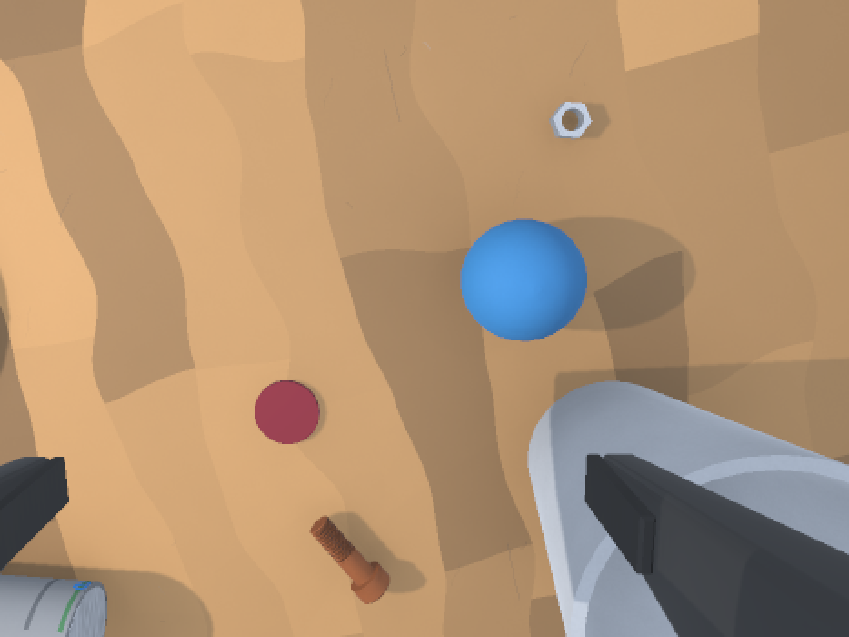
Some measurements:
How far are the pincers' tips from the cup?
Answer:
~7.3 centimetres
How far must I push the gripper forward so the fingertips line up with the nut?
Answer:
~8.3 centimetres
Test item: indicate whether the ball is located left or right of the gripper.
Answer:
right
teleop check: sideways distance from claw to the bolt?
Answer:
right by 0.4 centimetres
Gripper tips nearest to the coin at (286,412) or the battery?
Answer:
the coin
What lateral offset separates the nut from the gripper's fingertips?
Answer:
right by 7.1 centimetres
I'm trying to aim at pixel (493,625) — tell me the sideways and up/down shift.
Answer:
right by 5.3 centimetres, then down by 9.4 centimetres
